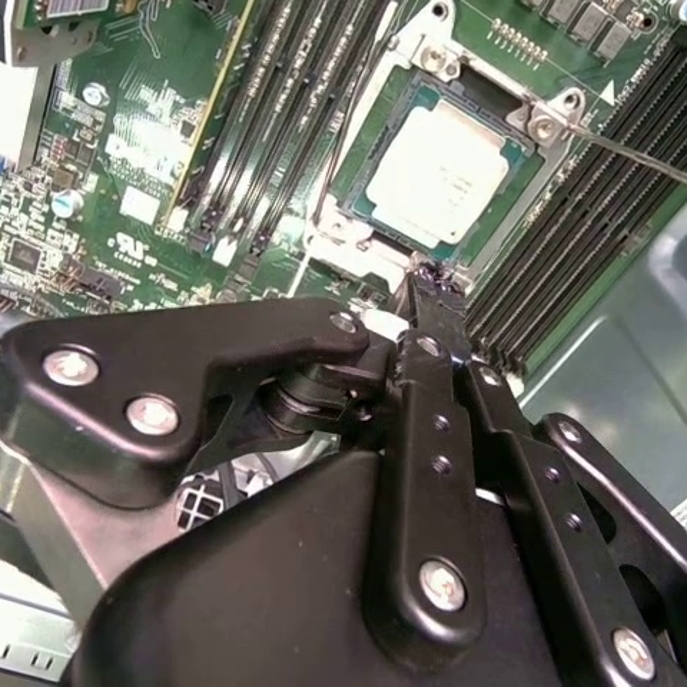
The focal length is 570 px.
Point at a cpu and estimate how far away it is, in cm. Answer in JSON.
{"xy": [442, 172], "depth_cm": 20.8}
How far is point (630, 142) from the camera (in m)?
0.20
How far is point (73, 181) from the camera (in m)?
0.21
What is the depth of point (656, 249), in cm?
22.9
